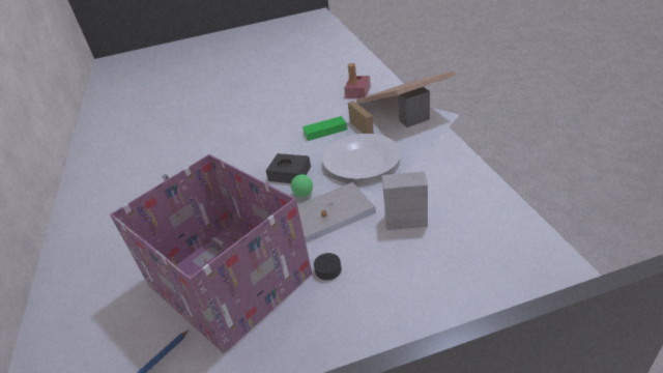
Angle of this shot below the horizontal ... 38 deg
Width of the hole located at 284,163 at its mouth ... 0.030 m
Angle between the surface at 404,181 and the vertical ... 88 deg
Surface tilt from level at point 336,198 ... 1 deg
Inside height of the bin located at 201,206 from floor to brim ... 0.155 m
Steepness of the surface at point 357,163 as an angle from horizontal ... 0 deg
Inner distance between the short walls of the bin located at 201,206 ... 0.200 m
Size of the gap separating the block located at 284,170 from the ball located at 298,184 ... 0.011 m
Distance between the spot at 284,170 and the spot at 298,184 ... 0.071 m
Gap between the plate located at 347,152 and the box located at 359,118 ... 0.008 m
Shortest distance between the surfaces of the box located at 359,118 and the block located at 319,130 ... 0.016 m
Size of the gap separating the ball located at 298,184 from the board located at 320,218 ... 0.017 m
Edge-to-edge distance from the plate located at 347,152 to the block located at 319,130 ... 0.053 m
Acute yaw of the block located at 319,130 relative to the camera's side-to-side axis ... 18 deg
